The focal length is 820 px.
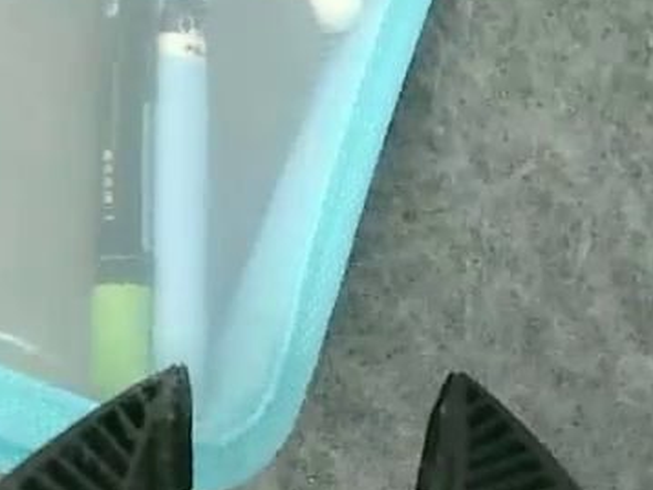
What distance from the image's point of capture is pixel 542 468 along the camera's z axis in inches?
4.26

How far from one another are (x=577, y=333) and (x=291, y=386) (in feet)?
0.246

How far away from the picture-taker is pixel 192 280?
18.7cm

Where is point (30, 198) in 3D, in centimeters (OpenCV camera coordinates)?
(-7.0, -1.1, 19.0)

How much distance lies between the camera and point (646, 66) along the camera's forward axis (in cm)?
22.1

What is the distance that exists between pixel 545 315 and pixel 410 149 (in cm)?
5.4

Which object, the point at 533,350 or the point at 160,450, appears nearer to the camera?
the point at 160,450

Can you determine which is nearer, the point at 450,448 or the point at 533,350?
the point at 450,448

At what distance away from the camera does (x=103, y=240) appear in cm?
18.8

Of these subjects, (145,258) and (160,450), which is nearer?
(160,450)

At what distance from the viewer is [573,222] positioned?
0.216m

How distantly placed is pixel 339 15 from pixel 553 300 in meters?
0.090

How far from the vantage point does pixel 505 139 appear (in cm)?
21.3

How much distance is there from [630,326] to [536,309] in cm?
2.5

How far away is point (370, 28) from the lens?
207 mm

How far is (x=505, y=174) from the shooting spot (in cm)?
21.3

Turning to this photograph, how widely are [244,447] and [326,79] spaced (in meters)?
0.091

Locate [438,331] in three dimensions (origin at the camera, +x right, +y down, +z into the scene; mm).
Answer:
(28, 22, 208)

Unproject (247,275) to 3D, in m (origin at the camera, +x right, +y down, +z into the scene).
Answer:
(-0.019, 0.007, 0.195)

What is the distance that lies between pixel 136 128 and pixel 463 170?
8.2 cm

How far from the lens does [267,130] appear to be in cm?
20.2
